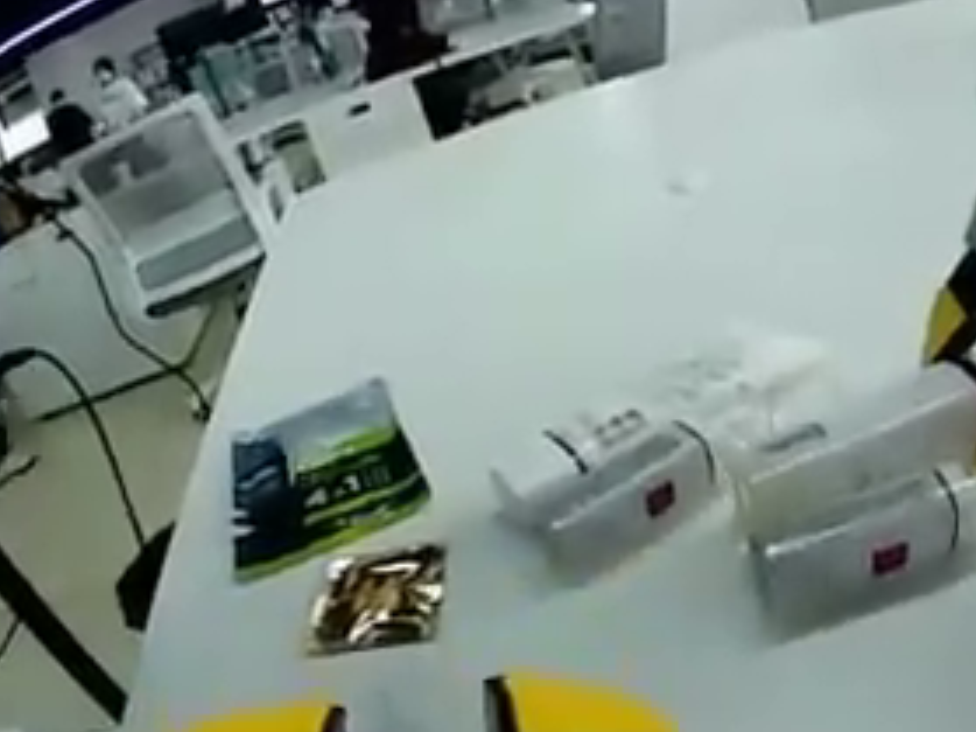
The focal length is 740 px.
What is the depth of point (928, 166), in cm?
50.8
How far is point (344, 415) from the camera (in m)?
0.50
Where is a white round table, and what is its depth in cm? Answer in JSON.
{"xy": [683, 204], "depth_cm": 61.0}
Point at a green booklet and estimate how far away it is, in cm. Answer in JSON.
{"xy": [323, 474], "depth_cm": 44.4}
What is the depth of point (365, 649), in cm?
31.3
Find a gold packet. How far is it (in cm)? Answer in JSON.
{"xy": [379, 600], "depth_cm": 33.7}
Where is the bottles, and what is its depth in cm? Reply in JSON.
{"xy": [872, 509], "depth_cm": 23.5}
